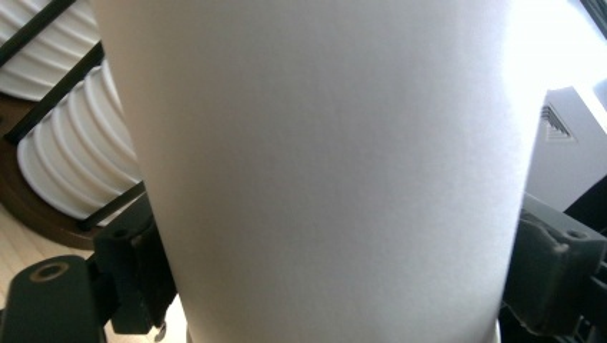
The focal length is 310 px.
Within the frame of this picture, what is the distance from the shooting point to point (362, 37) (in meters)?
0.038

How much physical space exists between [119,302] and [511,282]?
0.293 ft

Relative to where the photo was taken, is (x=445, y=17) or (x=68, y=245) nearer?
(x=445, y=17)

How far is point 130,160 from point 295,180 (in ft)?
0.515

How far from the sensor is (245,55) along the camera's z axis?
0.040 metres

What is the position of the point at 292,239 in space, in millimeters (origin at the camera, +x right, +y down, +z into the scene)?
(-2, 11, 49)

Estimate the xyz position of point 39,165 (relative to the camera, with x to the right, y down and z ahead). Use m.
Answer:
(-0.146, -0.003, 0.171)

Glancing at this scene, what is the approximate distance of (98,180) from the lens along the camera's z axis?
0.173 m

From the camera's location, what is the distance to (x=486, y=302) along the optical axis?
2.38 inches

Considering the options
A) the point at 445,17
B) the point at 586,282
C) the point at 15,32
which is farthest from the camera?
the point at 15,32

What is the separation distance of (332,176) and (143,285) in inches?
1.90

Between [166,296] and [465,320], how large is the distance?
0.065m

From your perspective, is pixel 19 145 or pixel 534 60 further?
pixel 19 145

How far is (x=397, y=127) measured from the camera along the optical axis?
0.140ft

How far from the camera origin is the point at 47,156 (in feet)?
0.559

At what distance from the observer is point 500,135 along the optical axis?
0.046m

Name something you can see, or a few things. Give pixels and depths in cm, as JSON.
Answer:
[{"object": "cup", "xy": [322, 177], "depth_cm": 4.5}]

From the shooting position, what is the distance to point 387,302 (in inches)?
2.11
